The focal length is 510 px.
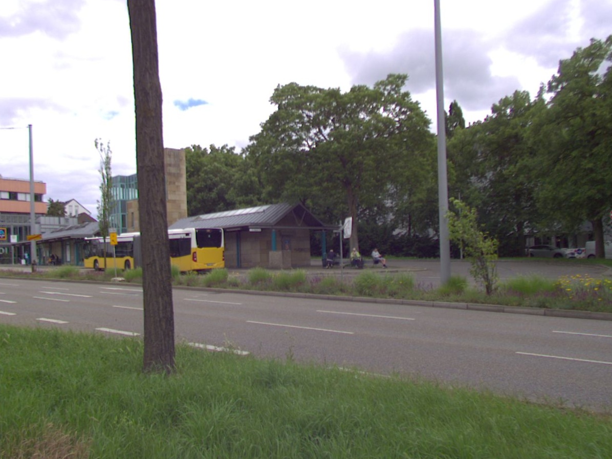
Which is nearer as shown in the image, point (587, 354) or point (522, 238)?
point (587, 354)

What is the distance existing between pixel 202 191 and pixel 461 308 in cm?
5918

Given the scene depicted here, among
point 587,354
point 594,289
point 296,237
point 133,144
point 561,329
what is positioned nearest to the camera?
point 133,144

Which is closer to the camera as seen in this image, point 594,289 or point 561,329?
point 561,329

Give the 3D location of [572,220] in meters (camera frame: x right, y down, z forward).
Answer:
(19.57, -0.59, 39.66)

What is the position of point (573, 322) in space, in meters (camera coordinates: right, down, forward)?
(6.02, 2.06, 12.04)

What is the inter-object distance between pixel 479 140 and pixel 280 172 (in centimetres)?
2252

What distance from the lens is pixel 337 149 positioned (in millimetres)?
31538

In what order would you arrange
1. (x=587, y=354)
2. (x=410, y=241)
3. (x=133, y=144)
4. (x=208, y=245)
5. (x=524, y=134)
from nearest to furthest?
(x=133, y=144) → (x=587, y=354) → (x=208, y=245) → (x=524, y=134) → (x=410, y=241)

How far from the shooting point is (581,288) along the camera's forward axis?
14066 mm

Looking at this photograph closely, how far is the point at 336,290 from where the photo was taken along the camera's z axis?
18412 mm

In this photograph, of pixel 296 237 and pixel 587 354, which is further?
pixel 296 237

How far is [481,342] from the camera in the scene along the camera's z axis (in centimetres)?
921

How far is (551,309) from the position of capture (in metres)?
13.5

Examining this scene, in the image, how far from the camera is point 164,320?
11.9 meters

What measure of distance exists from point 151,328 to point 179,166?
43449mm

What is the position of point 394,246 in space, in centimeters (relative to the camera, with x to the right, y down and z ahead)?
(924, 174, 5494)

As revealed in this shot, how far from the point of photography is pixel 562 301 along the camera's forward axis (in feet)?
45.6

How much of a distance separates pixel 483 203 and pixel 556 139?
10.7m

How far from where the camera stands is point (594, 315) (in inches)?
508

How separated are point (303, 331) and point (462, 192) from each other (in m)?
41.5

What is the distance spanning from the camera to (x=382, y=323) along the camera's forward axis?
11671 mm

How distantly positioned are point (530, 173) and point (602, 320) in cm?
2941
